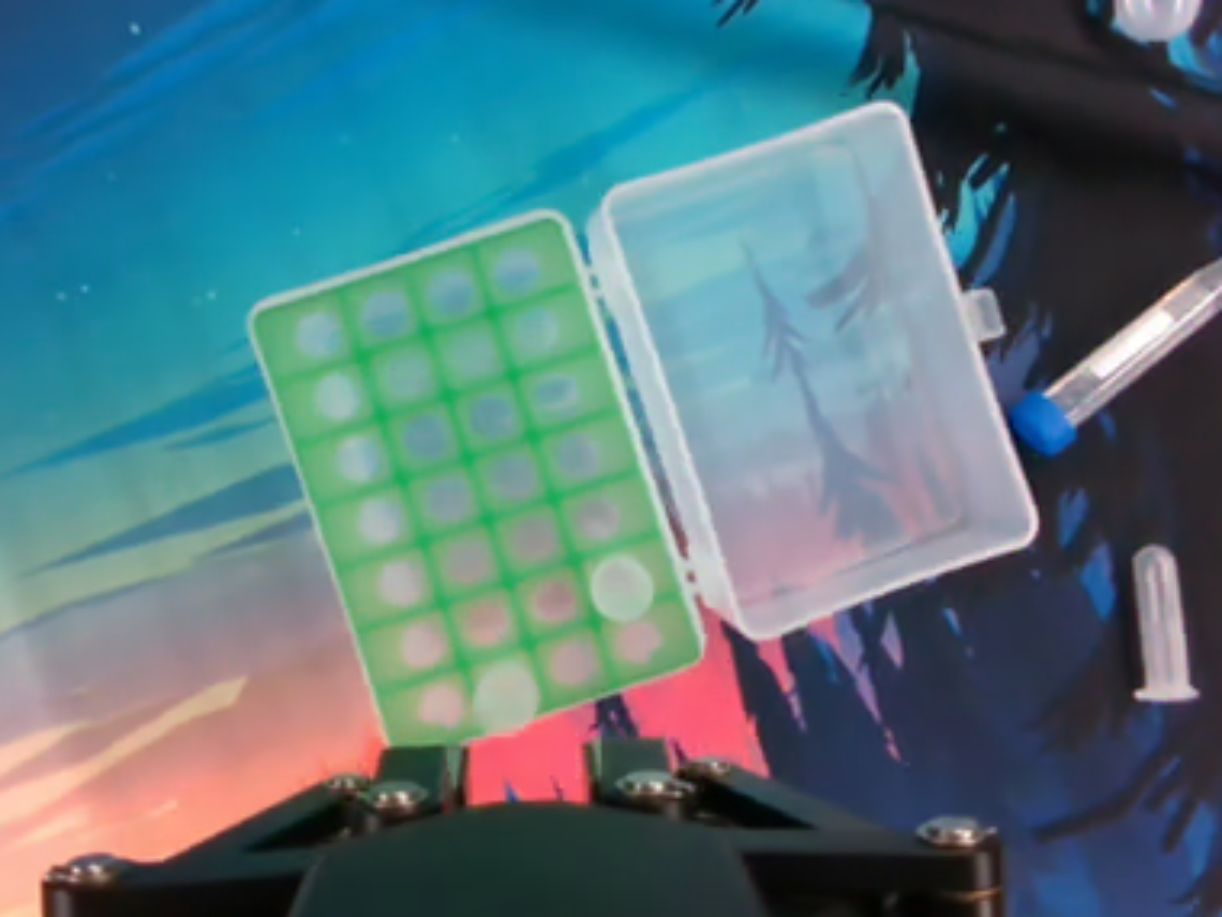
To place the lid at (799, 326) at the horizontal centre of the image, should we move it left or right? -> left
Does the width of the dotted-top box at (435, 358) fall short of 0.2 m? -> Yep
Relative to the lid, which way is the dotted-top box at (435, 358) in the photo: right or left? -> left
